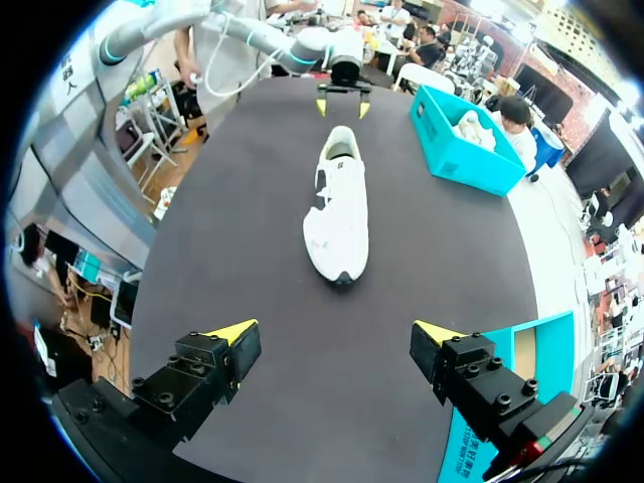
What's the z-distance of the sneaker near (338,207) from the camera? In cm, please.
Answer:
32.6
point (386,221) or point (478,343) nearer to camera
Answer:
point (478,343)
Give me the range from the camera to point (444,225). In cm, please.
Answer:
43.5
Which of these two is further from the camera: point (166,299), point (422,136)?
Answer:
point (422,136)
Need to know the nearer one: point (346,375) or point (278,99).
Answer:
point (346,375)
